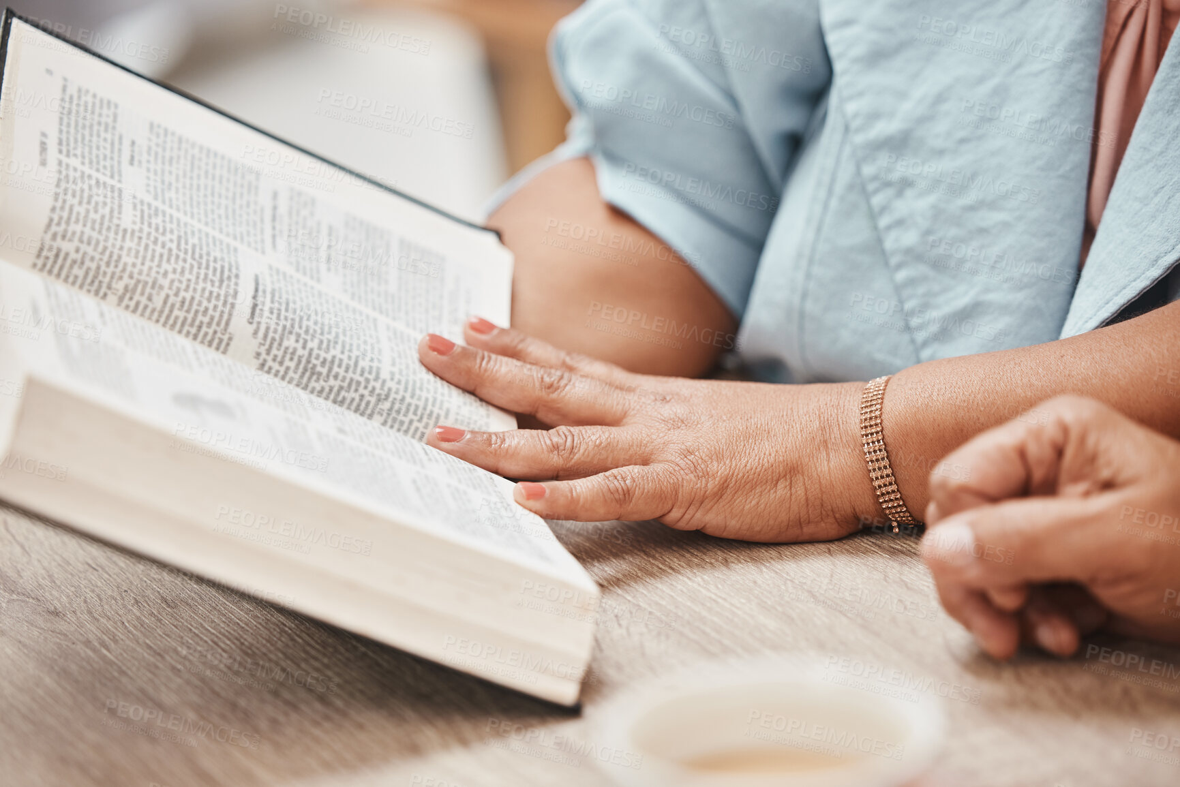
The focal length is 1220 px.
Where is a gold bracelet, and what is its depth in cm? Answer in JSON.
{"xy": [881, 456], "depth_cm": 46.9}
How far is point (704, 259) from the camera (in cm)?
62.2
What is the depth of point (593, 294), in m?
0.613
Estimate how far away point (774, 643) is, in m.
0.412
